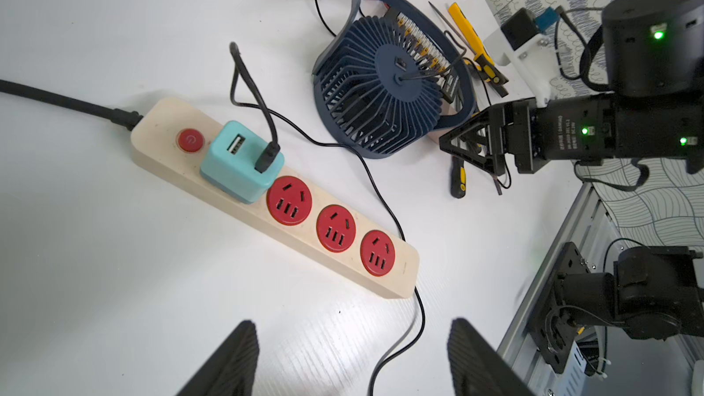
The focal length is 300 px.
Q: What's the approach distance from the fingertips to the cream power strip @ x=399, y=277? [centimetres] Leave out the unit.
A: 13.3
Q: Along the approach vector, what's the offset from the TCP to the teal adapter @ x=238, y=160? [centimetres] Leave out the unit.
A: 9.4
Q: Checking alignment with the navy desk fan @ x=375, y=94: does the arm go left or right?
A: right
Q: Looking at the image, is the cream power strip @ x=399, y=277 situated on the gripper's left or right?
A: right
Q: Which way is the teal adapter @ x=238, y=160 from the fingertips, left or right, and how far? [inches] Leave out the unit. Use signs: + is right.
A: -2.7
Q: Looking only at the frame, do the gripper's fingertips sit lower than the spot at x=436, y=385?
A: no
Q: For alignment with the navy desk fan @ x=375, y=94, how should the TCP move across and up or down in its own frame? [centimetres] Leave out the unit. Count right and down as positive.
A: 2.0, -2.1
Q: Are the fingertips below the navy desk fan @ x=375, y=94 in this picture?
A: yes
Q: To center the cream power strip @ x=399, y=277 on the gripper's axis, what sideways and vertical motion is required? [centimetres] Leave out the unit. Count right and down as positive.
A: 4.0, 11.3
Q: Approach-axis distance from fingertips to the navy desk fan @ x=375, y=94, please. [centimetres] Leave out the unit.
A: 21.3
